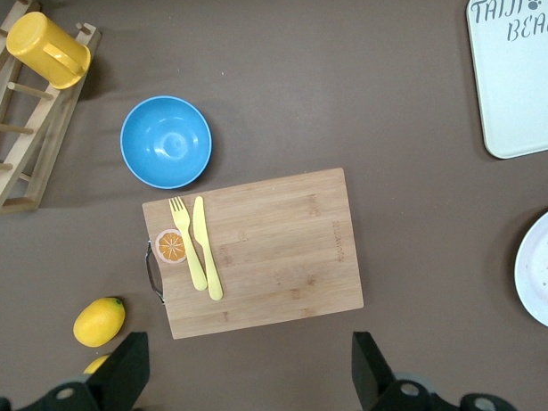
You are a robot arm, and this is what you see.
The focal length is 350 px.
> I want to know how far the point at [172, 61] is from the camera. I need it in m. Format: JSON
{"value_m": 0.544}
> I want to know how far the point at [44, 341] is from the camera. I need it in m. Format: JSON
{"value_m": 0.593}
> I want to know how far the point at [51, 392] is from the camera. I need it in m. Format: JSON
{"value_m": 0.104}
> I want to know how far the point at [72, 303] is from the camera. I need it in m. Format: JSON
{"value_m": 0.587}
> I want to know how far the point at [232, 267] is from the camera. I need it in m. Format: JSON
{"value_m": 0.568}
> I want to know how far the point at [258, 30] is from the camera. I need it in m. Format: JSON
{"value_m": 0.539}
